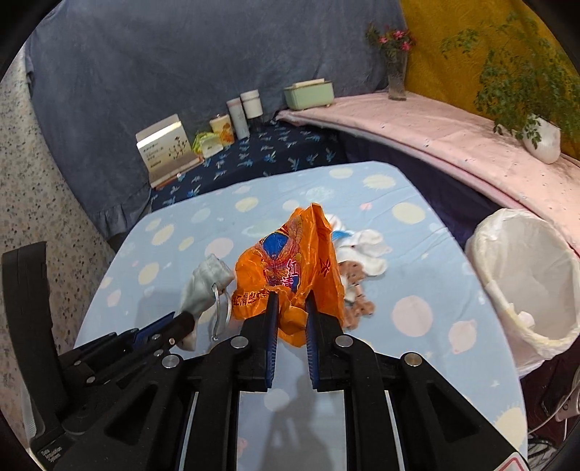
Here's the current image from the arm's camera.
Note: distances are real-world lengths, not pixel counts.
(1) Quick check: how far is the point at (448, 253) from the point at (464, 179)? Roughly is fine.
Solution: 221 mm.
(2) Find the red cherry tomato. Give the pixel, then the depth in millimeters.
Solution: No red cherry tomato in this image.
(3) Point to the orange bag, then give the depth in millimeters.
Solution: (290, 275), 134 mm
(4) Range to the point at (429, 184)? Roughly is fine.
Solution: 572 mm.
